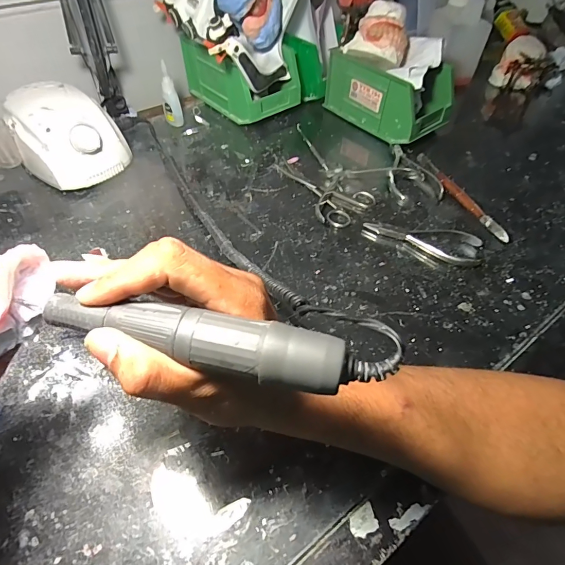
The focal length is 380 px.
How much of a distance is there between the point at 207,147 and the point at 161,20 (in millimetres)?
207

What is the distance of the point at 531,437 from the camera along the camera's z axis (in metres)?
0.230

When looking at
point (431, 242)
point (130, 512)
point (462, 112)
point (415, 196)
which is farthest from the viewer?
point (462, 112)

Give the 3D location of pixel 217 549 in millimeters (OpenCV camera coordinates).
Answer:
(-41, 172, 245)

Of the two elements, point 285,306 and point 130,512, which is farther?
point 285,306

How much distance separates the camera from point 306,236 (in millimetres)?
431

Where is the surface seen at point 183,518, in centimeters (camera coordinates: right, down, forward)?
(-6.6, 15.8, 25.5)

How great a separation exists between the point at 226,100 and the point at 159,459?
0.507 m

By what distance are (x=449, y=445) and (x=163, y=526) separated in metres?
0.192

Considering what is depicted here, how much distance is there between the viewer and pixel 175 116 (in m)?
0.566

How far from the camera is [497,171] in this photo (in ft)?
1.735

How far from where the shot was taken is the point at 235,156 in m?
0.529

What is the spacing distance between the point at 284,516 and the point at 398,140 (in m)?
0.492

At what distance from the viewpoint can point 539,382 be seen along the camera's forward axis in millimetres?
251

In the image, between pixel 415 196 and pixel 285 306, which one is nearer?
pixel 285 306

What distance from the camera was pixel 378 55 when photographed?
1.684 ft

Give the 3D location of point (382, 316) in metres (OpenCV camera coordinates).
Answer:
(0.096, 0.032, 0.366)

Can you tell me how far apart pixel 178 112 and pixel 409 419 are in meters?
0.525

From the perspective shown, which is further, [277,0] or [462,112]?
[462,112]

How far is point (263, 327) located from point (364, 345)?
0.195 m

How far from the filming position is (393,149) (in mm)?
538

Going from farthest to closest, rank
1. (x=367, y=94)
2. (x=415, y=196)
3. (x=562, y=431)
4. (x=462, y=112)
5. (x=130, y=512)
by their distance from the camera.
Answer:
(x=462, y=112) → (x=367, y=94) → (x=415, y=196) → (x=130, y=512) → (x=562, y=431)

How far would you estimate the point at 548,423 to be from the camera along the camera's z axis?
0.233 m
